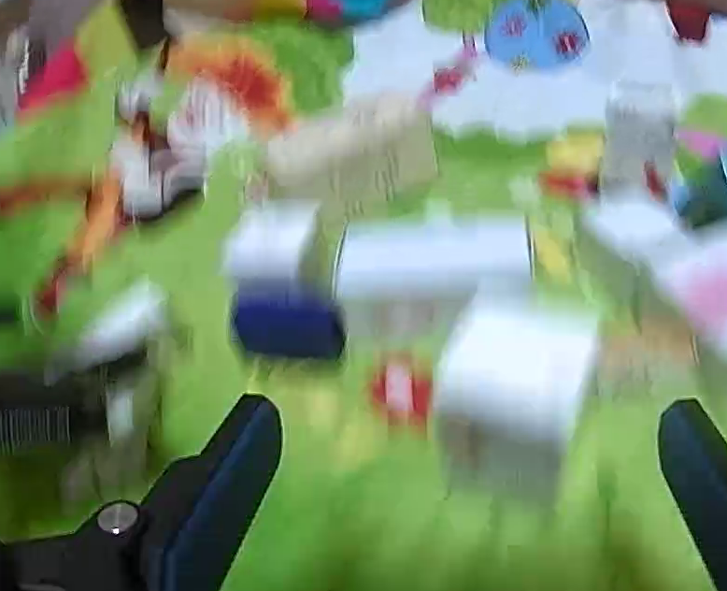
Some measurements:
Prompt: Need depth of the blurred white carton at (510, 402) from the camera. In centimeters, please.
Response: 14.6

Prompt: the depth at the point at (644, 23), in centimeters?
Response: 38.5

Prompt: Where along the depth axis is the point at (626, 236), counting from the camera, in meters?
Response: 0.235

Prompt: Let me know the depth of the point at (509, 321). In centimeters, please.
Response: 16.4

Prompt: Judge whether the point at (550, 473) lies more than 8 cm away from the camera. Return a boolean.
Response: True

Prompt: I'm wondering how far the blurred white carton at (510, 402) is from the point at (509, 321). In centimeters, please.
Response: 2.8

